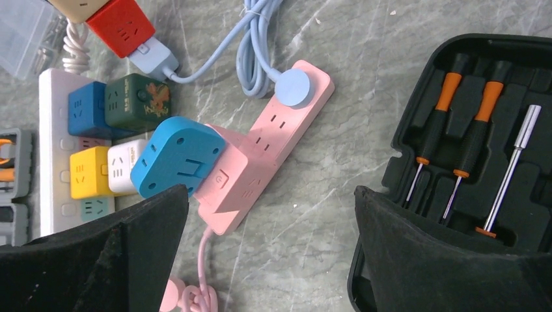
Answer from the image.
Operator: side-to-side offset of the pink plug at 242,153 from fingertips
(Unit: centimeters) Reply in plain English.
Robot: Around 2.6 cm left.
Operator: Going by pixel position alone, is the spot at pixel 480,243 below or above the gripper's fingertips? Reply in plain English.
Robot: In the image, the spot at pixel 480,243 is below the gripper's fingertips.
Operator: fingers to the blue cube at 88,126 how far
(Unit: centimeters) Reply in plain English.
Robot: 30.5 cm away.
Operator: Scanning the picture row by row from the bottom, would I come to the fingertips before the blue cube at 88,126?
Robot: Yes.
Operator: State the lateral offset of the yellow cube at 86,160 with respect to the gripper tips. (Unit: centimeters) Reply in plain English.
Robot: Just about 22.9 cm left.
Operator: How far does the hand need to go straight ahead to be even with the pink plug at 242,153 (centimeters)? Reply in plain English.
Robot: That'd be 6.8 cm.
